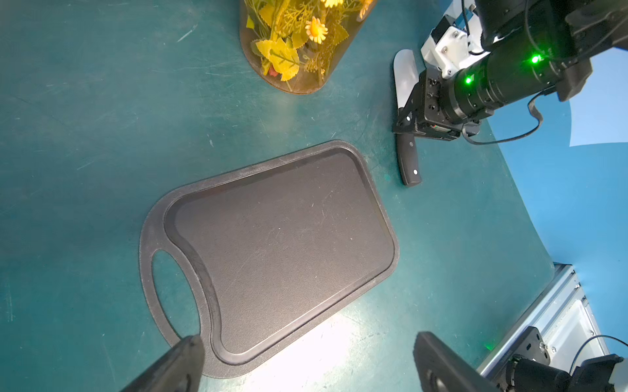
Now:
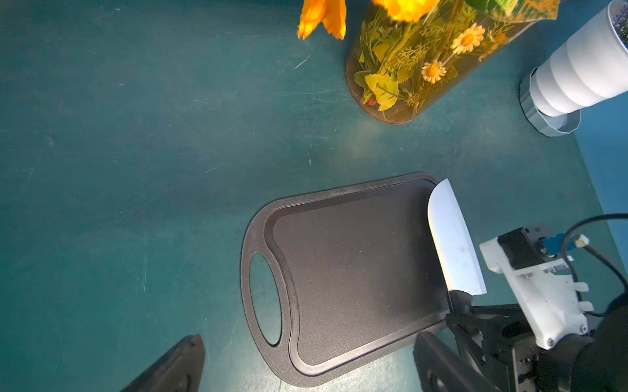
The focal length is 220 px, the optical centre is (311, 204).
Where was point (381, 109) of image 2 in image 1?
[284, 79]
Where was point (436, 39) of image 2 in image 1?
out of view
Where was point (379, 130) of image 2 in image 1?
[286, 101]
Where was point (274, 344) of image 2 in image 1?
hidden
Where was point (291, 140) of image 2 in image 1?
[185, 122]
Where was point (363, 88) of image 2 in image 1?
[260, 57]
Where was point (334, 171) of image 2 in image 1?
[241, 150]
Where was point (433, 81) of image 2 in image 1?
[320, 42]
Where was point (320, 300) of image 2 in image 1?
[240, 285]
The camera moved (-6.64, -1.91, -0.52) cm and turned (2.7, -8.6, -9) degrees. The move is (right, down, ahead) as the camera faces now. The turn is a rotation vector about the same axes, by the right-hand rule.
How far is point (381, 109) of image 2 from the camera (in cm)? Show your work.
Same point in image 1: (284, 79)
Lens distortion: small, but non-square pixels can throw off triangulation
Estimated depth: about 31.1 cm
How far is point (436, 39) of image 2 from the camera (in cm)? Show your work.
Same point in image 1: out of view, so can't triangulate
Estimated depth: about 22.2 cm
